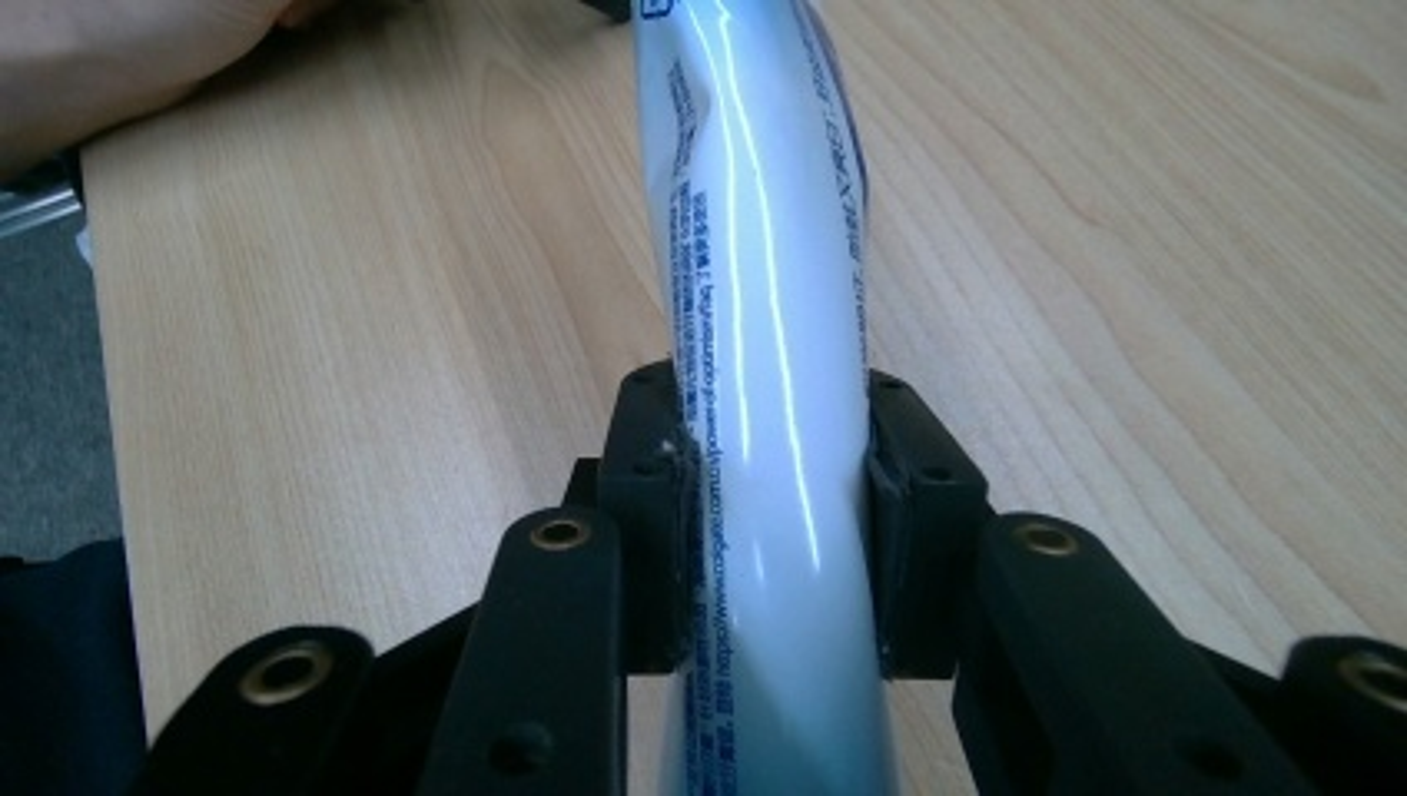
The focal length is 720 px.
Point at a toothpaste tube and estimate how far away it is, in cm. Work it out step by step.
Position in the image: (754, 170)
Endpoints: (683, 400), (865, 393)
Apparent size = sqrt((865 - 683)**2 + (400 - 393)**2) = 182 px
True size ~ 2.2 cm
Depth = focal length * true size / apparent size = 720 * 2.2 / 182 = 8.7 cm
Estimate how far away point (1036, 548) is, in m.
0.07
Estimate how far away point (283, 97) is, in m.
0.24
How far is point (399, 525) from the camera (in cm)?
17.9
